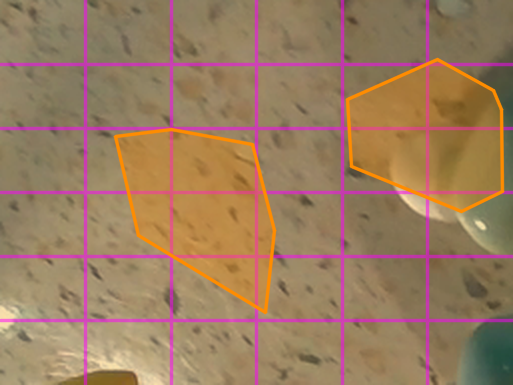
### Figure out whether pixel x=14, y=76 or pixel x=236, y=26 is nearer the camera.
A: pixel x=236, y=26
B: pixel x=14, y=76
A

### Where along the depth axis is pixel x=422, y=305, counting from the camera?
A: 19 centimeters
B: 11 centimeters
B

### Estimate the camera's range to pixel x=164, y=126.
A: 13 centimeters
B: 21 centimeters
A

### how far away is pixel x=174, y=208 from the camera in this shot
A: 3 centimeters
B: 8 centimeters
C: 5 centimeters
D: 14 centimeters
D

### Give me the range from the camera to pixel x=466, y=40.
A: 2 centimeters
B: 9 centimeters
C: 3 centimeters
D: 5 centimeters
B

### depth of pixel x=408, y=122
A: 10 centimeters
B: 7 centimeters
A

